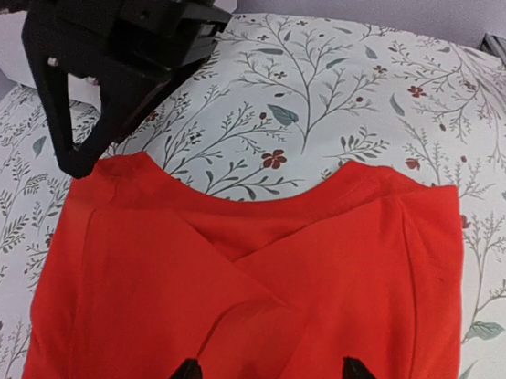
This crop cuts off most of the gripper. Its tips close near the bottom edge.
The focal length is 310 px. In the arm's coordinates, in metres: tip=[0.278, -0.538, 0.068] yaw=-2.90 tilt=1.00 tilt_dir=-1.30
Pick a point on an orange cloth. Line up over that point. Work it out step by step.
Orange cloth: at (164, 273)
Where the gripper would land: (276, 378)
Error right in the image ≈ -0.063 m
Error up in the image ≈ 0.057 m
Image right, in the arm's axes = (cos(yaw), sin(yaw)) = (cos(-2.90), sin(-2.90)) = (-0.971, -0.239)
Image up, in the arm's axes = (-sin(yaw), cos(yaw)) = (0.239, -0.971)
Move = error right × image right + error up × image up = -0.063 × (-0.971, -0.239) + 0.057 × (0.239, -0.971) = (0.075, -0.040) m
Goal = tip + move = (0.278, -0.538) + (0.075, -0.040) = (0.353, -0.578) m
Distance to move = √(0.075² + (-0.040)²) = 0.085 m
Lined up already (within 0.02 m)? 0.085 ≥ 0.02, so no
